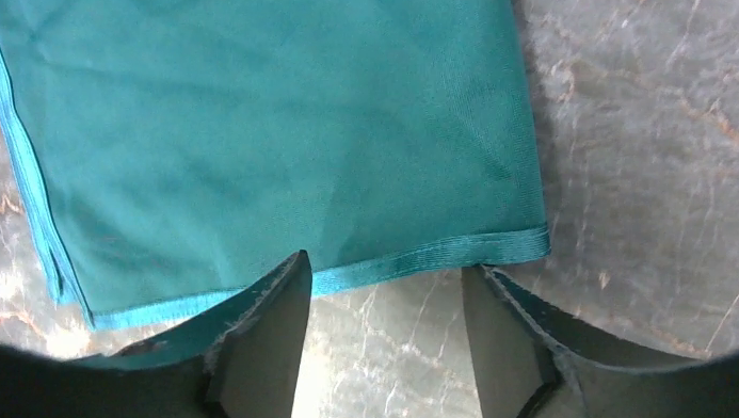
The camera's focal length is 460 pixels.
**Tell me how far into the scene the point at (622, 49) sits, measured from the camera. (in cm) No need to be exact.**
12 cm

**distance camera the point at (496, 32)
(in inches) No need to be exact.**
5 in

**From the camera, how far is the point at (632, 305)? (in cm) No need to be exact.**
13 cm

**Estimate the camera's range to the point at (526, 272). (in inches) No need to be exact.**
6 in

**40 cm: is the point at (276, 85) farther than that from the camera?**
no

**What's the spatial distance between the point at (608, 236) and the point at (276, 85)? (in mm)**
122 mm

